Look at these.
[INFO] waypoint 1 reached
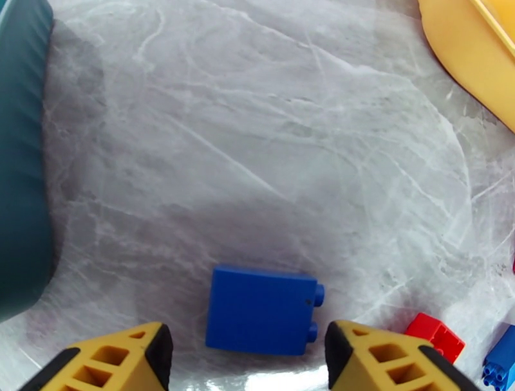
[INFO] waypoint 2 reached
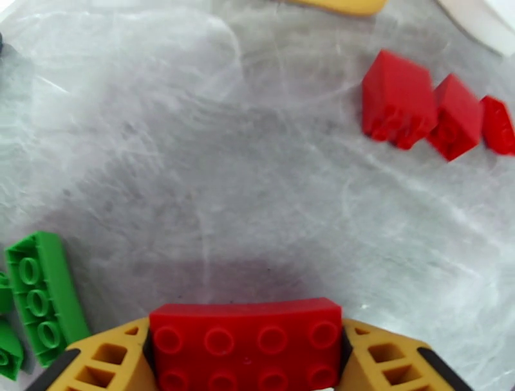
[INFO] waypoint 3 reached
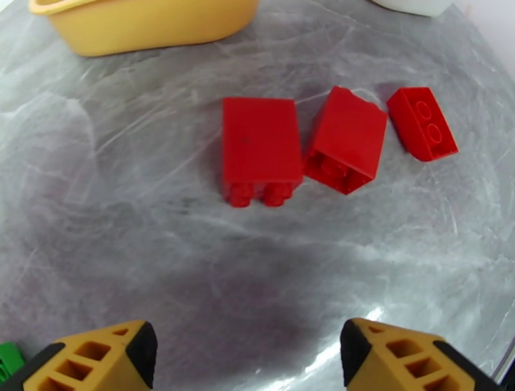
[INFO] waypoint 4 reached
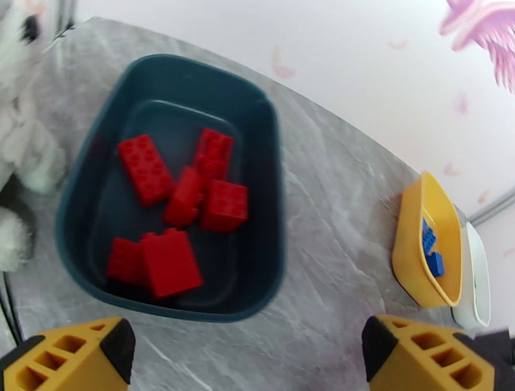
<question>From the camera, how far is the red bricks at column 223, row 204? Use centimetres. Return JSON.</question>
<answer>{"value_cm": 22.6}</answer>
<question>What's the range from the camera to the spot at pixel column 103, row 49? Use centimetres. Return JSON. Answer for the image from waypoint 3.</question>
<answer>{"value_cm": 13.0}</answer>
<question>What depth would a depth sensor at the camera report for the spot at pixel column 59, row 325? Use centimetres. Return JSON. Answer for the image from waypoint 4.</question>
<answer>{"value_cm": 15.2}</answer>
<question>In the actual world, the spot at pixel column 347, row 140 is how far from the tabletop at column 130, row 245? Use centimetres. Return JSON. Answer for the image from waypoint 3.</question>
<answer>{"value_cm": 11.4}</answer>
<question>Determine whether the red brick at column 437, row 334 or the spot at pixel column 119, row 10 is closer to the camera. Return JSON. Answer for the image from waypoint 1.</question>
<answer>{"value": "red brick at column 437, row 334"}</answer>
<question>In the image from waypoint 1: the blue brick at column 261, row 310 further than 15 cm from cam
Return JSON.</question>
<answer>{"value": false}</answer>
